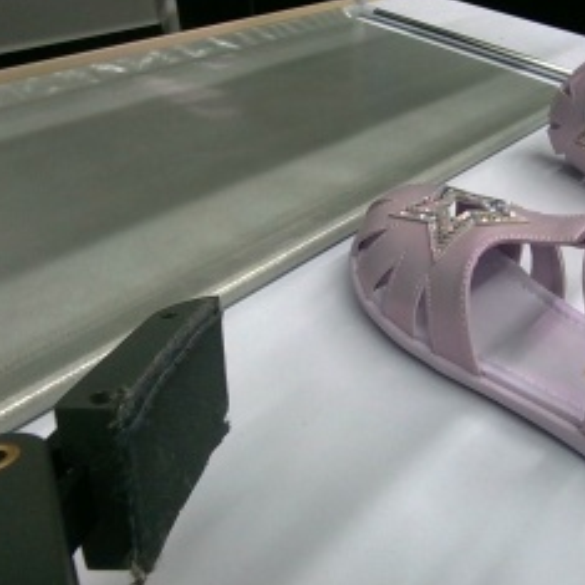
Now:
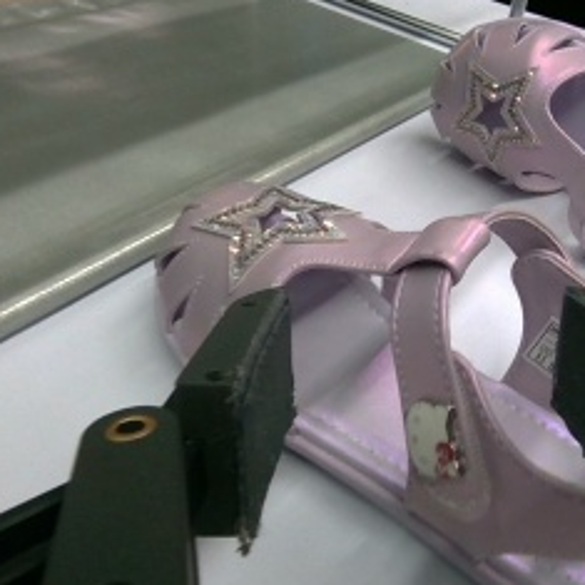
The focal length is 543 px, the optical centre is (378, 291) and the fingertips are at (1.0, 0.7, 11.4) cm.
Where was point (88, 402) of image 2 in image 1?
[306, 352]
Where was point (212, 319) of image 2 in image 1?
[417, 285]
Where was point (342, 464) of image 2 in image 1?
[523, 399]
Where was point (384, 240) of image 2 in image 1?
[561, 221]
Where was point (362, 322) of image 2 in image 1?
[519, 296]
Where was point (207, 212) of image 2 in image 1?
[400, 204]
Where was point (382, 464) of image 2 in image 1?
[556, 400]
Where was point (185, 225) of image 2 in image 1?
[381, 214]
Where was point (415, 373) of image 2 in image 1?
out of view
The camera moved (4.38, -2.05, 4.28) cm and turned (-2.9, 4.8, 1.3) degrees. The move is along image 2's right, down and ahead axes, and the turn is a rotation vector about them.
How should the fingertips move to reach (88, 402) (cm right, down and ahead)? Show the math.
Match in image 1: (306, 352)
Lens distortion: small
With the camera's turn undone = (306, 352) rotated by (2.9, -4.8, -1.3) degrees = (261, 327)
Parallax in x = 261 − 88 = 173 px
Pixels from centre = 261 − 378 = -117 px
Depth = (focal length × move right − pixels from centre × move ahead) / parallax = (543 × 4.38 − (-117) × 4.28) / 173 = (2378.34 − (-500.76)) / 173 = 2879.1 / 173 = 16.6 cm
Right of the camera = (x − centre x) × depth / focal length = (88 − 378) × 16.6 / 543 = -8.9 cm
Down from the camera = (y − centre y) × depth / focal length = (402 − 291) × 16.6 / 543 = 3.4 cm
Offset = (right, down, depth) − fingertips = (-8.9, 3.4, 16.6) − (1.0, 0.7, 11.4) = (-9.9, 2.7, 5.2) cm
Is that point where the fingertips would close? no
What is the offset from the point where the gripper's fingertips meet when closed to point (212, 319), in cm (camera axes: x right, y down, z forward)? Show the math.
Match in image 1: (417, 285)
Lens distortion: small
With the camera's turn undone = (417, 285) rotated by (2.9, -4.8, -1.3) degrees = (371, 257)
Parallax in x = 371 − 212 = 159 px
Pixels from centre = 371 − 378 = -7 px
Depth = (focal length × move right − pixels from centre × move ahead) / parallax = (543 × 4.38 − (-7) × 4.28) / 159 = (2378.34 − (-29.96)) / 159 = 2408.3 / 159 = 15.1 cm
Right of the camera = (x − centre x) × depth / focal length = (212 − 378) × 15.1 / 543 = -4.6 cm
Down from the camera = (y − centre y) × depth / focal length = (319 − 291) × 15.1 / 543 = 0.8 cm
Offset = (right, down, depth) − fingertips = (-4.6, 0.8, 15.1) − (1.0, 0.7, 11.4) = (-5.6, 0.1, 3.7) cm
Is that point where the fingertips would close? no
